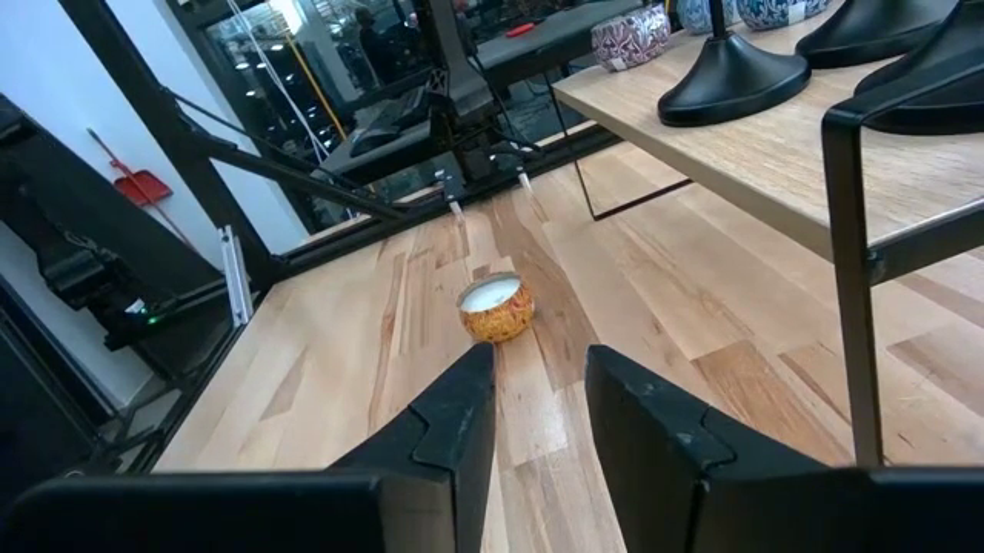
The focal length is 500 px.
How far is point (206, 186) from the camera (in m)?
0.69
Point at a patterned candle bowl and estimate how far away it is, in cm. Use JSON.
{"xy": [497, 298], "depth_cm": 39.8}
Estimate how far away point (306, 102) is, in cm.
359.7
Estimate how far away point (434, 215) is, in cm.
75.7
